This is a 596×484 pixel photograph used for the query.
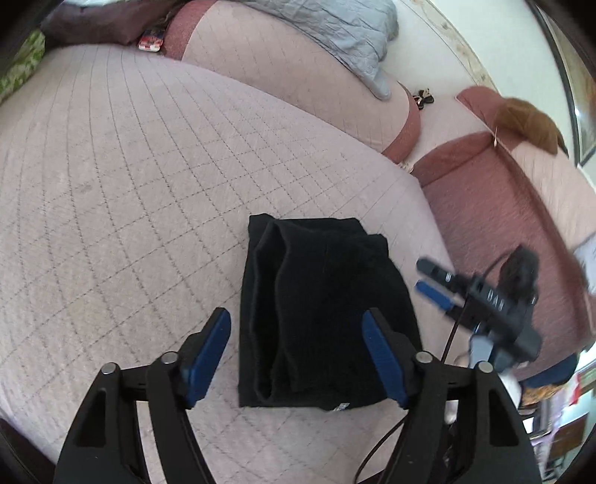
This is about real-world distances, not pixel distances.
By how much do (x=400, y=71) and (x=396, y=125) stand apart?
334 mm

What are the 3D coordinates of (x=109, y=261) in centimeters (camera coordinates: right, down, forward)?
(-14.4, 0.9, 13.3)

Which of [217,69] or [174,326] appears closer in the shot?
[174,326]

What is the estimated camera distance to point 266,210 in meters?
0.249

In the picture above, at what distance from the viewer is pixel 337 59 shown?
411 millimetres

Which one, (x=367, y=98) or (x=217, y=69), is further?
(x=367, y=98)

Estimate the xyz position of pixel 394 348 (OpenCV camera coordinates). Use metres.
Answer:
(0.037, 0.037, 0.075)

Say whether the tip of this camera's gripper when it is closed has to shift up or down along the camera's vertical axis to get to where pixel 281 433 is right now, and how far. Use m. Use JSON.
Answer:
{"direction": "down", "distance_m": 0.113}

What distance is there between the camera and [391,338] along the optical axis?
8.0 cm

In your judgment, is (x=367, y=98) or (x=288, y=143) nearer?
(x=288, y=143)

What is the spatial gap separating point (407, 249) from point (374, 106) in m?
0.403

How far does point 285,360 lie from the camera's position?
0.465 ft

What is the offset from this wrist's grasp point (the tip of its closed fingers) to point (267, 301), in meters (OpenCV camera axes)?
(-0.021, 0.004, 0.039)

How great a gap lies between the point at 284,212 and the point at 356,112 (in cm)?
44.7

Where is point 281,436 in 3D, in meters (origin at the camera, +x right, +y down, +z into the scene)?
(-0.012, 0.150, 0.139)

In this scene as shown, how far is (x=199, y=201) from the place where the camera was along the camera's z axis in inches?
8.19

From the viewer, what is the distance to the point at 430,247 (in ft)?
1.546

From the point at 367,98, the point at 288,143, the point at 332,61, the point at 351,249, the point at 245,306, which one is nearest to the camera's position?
the point at 245,306

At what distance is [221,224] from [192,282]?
0.216 feet

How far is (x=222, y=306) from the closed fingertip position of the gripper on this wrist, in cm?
7.3

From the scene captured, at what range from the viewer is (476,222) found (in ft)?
1.800

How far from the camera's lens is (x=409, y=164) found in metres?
0.673

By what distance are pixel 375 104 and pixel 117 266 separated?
2.127 feet

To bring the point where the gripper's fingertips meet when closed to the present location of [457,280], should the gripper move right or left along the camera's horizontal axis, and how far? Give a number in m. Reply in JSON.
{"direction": "right", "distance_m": 0.156}

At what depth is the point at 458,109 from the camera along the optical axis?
0.578m

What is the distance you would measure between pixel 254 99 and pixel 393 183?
382 mm

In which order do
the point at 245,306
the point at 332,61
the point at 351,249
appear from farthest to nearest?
1. the point at 332,61
2. the point at 351,249
3. the point at 245,306
